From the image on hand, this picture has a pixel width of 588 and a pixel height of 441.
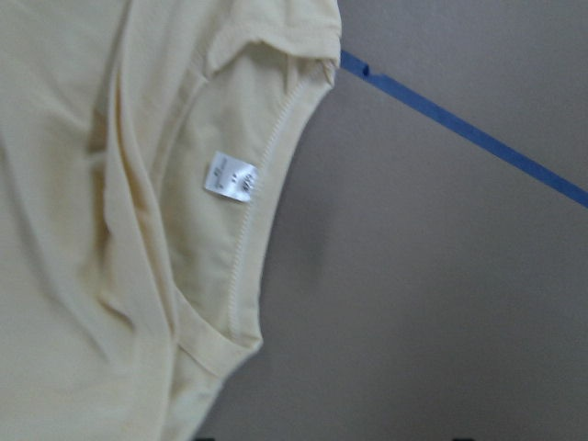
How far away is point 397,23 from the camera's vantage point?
265 mm

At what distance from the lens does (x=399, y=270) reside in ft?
0.863

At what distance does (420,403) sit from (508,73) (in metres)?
0.225

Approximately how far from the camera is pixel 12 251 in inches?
7.94

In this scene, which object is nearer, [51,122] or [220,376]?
[51,122]

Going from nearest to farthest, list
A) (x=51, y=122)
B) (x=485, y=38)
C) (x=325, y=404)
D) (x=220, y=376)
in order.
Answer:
(x=51, y=122)
(x=220, y=376)
(x=325, y=404)
(x=485, y=38)

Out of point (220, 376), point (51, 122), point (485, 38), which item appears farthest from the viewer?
point (485, 38)

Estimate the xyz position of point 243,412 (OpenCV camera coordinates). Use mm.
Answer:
(-28, 108, 236)

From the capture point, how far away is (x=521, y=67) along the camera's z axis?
11.37 inches

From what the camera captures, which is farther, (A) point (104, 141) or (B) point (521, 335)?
(B) point (521, 335)

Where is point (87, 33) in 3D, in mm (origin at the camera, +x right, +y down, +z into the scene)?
(-104, -94, 213)

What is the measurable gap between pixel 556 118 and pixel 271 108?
0.666ft

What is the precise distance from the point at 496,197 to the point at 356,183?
0.099 meters

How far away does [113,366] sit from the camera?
0.216 m

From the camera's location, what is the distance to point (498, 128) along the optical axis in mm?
283

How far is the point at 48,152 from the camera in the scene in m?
0.204

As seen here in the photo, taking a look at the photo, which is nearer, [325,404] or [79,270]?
[79,270]

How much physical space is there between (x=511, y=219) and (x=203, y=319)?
0.209 m

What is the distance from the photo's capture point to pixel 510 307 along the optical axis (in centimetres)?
28.2

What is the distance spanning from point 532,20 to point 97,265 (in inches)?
12.50

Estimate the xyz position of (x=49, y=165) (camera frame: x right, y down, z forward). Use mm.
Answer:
(-118, -26, 204)

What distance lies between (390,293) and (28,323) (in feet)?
0.640

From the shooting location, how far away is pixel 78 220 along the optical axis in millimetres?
208
